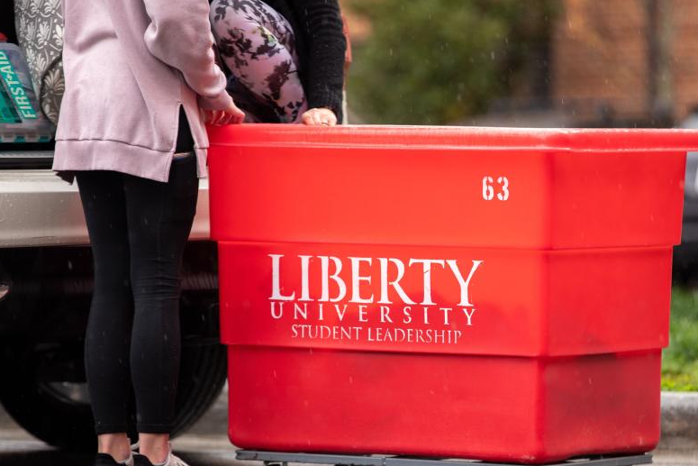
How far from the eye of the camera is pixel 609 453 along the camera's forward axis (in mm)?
7385

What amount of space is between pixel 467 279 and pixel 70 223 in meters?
1.15

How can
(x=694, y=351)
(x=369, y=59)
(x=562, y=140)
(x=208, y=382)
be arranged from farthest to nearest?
(x=369, y=59)
(x=694, y=351)
(x=208, y=382)
(x=562, y=140)

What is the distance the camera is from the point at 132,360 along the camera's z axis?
7304 millimetres

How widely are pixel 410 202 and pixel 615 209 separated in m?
0.51

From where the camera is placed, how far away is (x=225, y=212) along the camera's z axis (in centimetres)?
746

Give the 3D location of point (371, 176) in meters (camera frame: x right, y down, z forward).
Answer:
(0.06, -0.14, 7.16)

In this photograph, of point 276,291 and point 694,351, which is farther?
point 694,351

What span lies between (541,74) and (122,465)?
25.7m

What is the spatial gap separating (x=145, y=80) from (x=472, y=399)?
112 centimetres

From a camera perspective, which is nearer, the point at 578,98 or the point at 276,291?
the point at 276,291

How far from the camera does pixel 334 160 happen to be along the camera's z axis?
7.21m

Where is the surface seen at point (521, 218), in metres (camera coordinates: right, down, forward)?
(0.41, -0.03, 6.90)

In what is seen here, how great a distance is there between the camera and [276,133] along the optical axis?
7.30 meters

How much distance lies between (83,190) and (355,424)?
903 millimetres

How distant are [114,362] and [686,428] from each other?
265 cm

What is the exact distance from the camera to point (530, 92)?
32868 millimetres

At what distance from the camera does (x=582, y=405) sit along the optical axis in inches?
282

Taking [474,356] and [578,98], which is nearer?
[474,356]

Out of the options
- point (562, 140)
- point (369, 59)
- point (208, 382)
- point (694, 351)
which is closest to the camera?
point (562, 140)

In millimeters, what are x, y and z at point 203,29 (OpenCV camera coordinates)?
(-352, -491, 7008)

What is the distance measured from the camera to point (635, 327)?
24.0 feet

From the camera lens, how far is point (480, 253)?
276 inches
